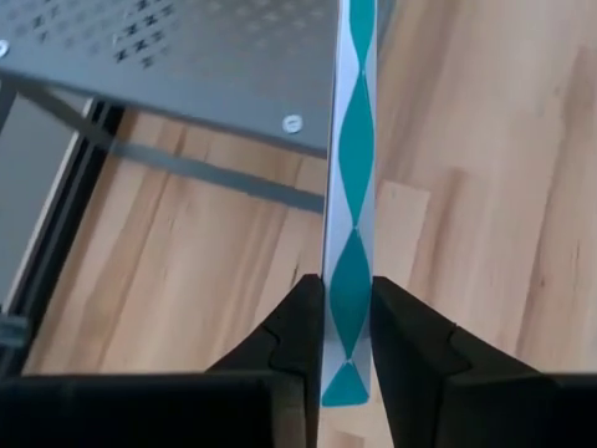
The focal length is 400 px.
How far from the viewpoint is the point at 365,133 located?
96 mm

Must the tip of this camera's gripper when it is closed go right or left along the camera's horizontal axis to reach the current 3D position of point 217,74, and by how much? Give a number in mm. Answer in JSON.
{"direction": "left", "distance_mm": 55}

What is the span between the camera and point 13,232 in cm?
35.7

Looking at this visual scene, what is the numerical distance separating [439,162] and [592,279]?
0.15 metres

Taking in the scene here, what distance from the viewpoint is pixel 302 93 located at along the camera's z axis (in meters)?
0.20

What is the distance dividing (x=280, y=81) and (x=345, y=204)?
0.12m

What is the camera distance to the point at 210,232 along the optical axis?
1.154 feet

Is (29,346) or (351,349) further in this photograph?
(29,346)

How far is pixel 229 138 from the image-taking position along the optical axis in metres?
0.37

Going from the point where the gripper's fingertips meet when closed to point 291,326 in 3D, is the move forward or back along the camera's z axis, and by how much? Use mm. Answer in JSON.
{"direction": "back", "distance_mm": 34}

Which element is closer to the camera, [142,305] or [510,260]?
[510,260]

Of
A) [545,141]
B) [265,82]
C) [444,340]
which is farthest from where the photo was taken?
[545,141]

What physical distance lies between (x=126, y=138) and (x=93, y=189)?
0.181 ft

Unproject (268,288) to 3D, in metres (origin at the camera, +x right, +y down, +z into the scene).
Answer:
(-0.025, 0.054, 0.337)

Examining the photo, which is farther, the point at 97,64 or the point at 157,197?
the point at 157,197

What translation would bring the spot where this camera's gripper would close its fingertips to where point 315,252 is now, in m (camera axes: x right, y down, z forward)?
(0.001, 0.003, 0.229)

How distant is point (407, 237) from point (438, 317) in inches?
10.28

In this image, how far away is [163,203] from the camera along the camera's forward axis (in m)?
0.36

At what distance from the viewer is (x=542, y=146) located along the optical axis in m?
0.33

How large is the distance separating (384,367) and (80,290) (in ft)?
1.12

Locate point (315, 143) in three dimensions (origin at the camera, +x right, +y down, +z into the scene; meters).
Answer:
(0.008, -0.038, 0.193)

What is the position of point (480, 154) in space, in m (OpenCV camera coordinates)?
(0.154, -0.058, 0.336)

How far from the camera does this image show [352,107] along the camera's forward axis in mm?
96

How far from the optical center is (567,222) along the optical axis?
318 millimetres

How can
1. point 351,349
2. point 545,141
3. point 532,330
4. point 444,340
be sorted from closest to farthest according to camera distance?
point 444,340
point 351,349
point 532,330
point 545,141

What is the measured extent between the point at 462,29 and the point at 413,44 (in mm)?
46

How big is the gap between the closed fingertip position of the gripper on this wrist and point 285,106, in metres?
0.12
